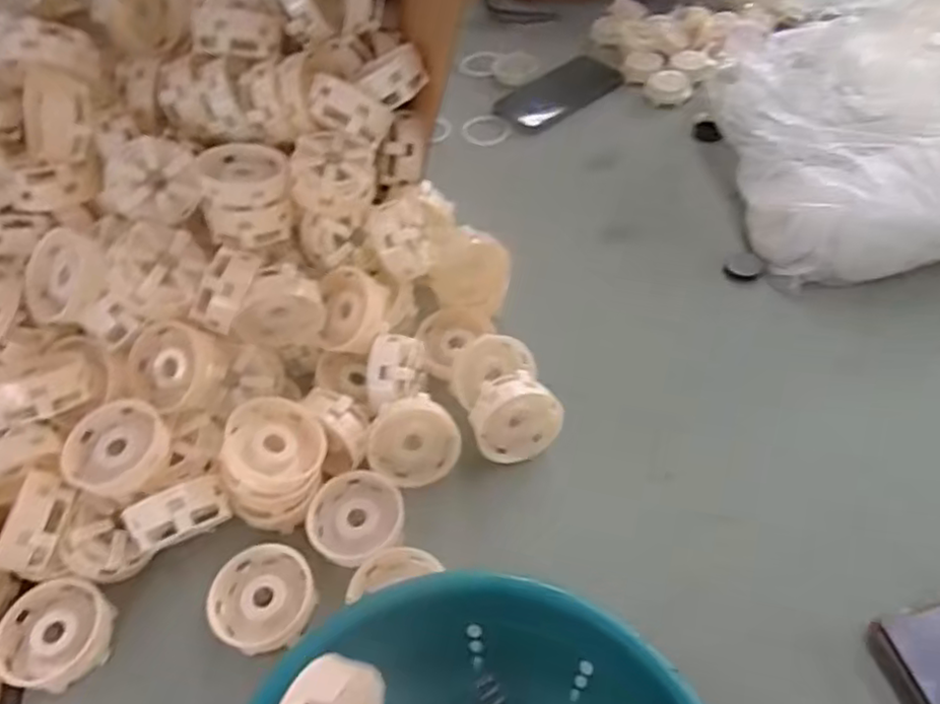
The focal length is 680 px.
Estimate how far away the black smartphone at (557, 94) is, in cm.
86.4
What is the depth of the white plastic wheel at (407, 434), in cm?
50.6
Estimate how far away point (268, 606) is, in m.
0.455
